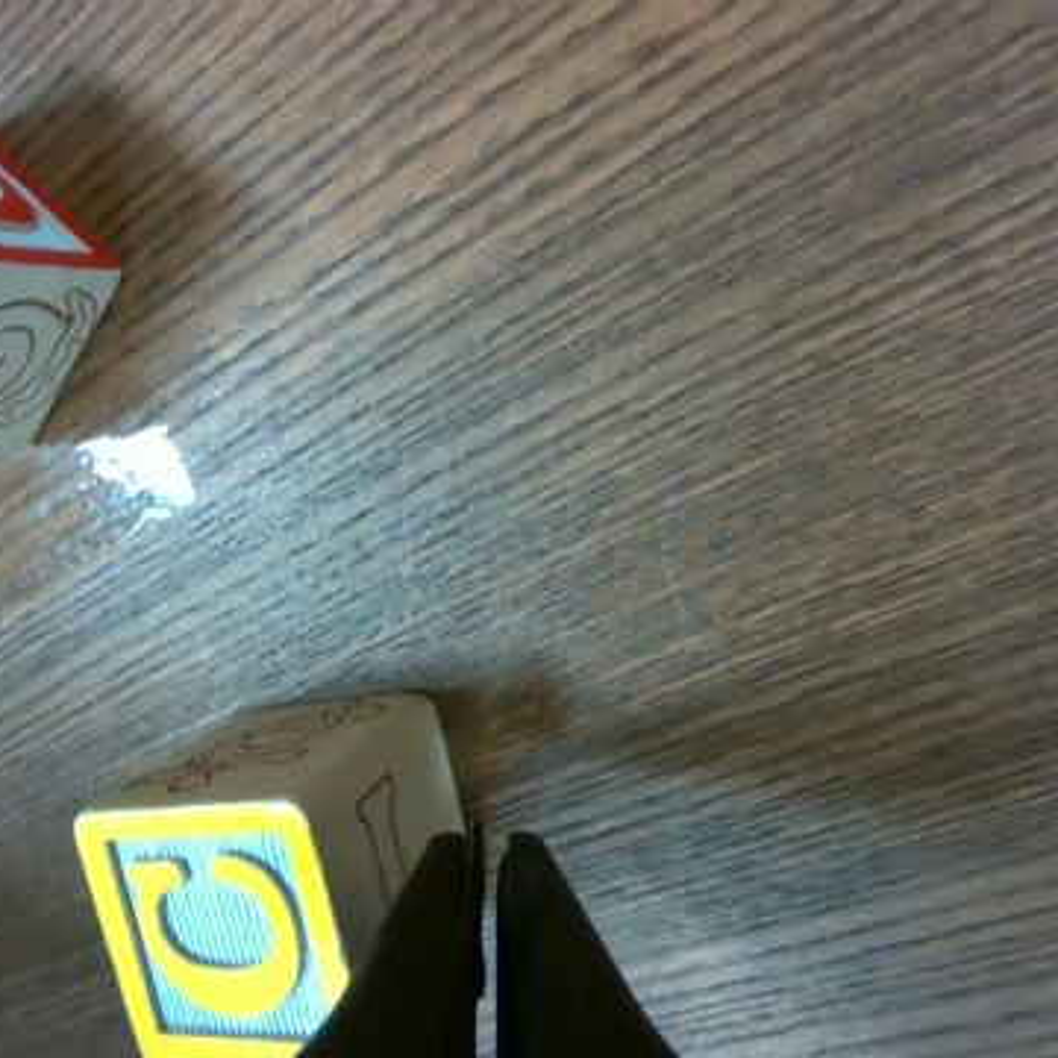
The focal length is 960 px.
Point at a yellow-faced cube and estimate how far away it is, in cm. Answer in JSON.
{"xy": [251, 847], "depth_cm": 9.0}
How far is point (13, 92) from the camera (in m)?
0.120
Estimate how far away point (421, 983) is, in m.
0.064
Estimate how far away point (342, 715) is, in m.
0.111
